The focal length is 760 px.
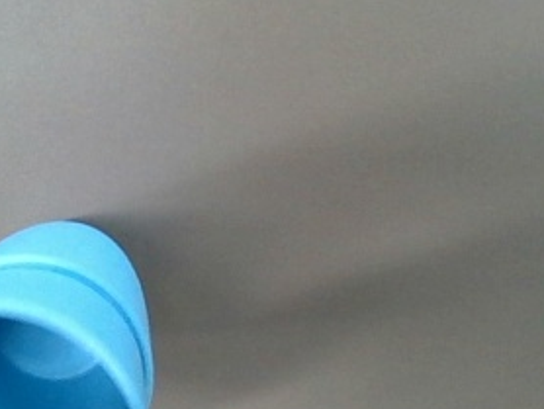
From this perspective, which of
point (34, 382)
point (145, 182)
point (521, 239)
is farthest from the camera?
point (521, 239)

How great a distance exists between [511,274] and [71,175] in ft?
0.665

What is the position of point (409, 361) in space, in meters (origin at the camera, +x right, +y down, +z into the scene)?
(0.062, 0.072, 0.359)

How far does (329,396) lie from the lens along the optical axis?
35.7cm

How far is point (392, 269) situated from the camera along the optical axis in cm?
35.0

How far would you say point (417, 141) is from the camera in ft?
1.121

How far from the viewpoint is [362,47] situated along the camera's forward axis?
33.2 centimetres

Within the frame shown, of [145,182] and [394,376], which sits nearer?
[145,182]

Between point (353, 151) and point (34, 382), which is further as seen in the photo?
point (353, 151)

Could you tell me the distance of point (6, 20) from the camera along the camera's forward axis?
310 mm

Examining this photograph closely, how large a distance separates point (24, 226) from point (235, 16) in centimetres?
12.9

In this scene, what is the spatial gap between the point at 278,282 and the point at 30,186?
11.9 cm

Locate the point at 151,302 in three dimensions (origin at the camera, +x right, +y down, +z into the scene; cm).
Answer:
(-5.5, 4.4, 33.8)

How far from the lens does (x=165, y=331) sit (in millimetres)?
341

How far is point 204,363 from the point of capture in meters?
0.346

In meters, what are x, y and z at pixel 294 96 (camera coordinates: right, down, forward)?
(0.009, -0.046, 0.331)

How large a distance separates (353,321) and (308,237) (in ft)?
0.147

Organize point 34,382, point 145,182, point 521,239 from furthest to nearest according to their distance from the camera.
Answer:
point 521,239
point 145,182
point 34,382

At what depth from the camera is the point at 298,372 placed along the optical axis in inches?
13.89

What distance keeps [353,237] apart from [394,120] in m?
0.054

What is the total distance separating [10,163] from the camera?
31.9 centimetres

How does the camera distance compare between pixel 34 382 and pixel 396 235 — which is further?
pixel 396 235

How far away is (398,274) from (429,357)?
1.68 inches
